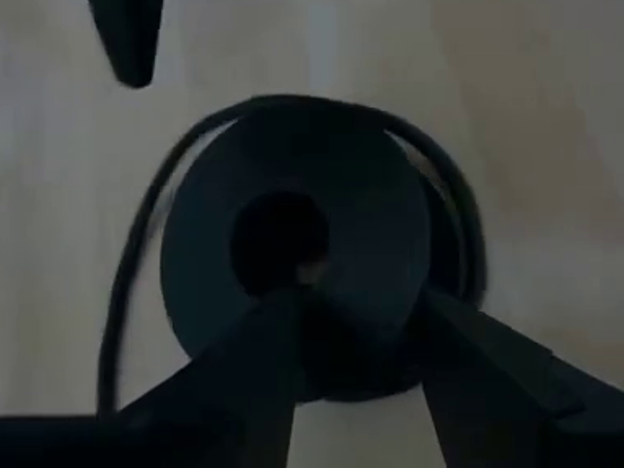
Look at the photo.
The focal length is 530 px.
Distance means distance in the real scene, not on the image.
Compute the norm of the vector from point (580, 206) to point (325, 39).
approx. 9.0 cm
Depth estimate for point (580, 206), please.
approx. 12.6 cm
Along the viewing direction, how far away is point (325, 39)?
approx. 16.5 cm
